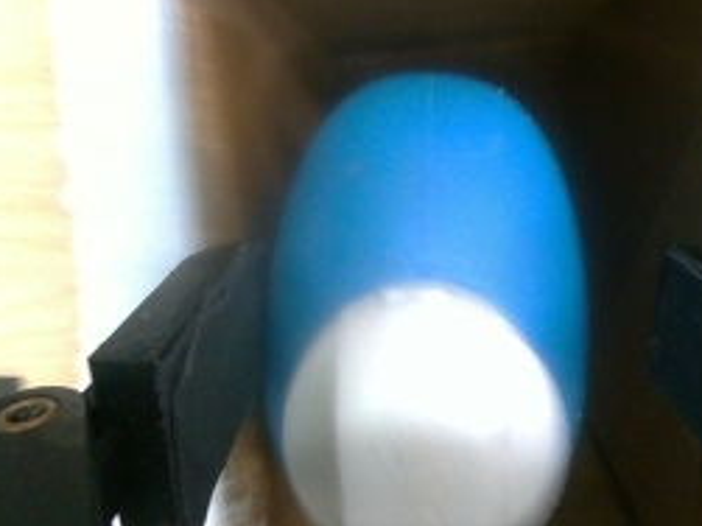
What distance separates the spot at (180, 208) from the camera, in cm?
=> 27.5 cm
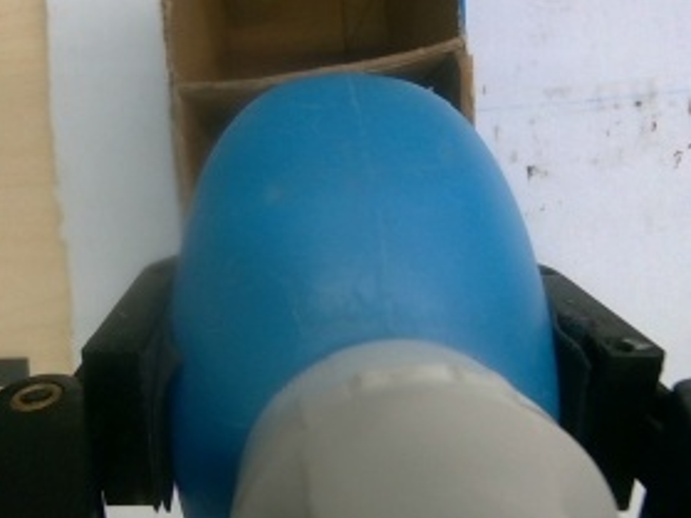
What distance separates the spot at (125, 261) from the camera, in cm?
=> 34.4 cm
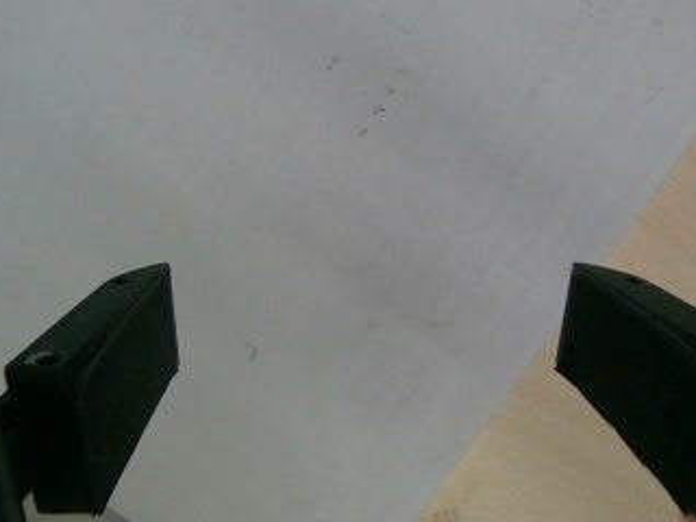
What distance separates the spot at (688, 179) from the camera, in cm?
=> 21.9 cm
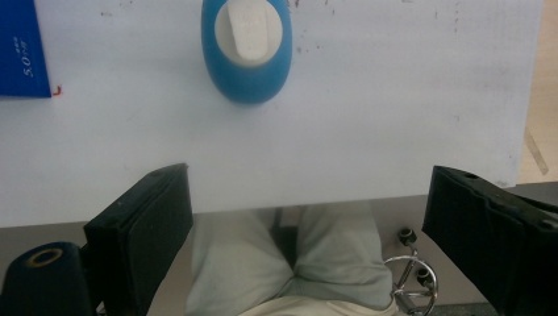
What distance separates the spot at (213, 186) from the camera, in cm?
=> 33.8 cm
